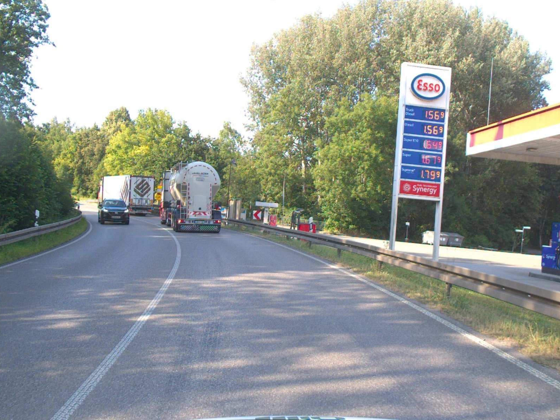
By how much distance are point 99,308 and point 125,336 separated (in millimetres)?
2094

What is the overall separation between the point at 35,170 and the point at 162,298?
18576mm

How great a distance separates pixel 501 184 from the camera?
253 ft

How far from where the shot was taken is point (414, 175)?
65.3 ft

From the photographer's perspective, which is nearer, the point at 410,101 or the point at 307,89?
the point at 410,101

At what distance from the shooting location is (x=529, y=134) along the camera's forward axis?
19.3 meters

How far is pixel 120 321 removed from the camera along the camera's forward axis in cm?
753

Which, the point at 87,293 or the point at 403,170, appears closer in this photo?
the point at 87,293

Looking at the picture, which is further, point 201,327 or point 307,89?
point 307,89

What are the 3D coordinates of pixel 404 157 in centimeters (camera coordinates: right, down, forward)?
(434, -176, 1985)

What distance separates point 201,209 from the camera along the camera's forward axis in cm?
3067

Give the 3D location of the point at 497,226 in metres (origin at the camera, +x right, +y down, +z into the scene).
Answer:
(29.93, 2.15, 78.43)

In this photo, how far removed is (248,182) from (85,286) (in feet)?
162

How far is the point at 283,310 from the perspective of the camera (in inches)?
337

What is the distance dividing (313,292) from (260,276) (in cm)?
242

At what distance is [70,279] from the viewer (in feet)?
38.3

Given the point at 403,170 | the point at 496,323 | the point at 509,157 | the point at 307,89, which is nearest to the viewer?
the point at 496,323

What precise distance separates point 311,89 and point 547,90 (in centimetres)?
3440

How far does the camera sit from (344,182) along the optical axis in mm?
60364

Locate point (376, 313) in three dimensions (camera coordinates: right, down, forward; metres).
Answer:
(1.43, 1.47, 8.43)

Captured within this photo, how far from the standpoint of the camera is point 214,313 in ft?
26.7

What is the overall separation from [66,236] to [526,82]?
70.1 m

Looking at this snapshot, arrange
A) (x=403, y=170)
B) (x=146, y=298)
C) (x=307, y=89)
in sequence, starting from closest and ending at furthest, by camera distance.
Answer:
(x=146, y=298) < (x=403, y=170) < (x=307, y=89)
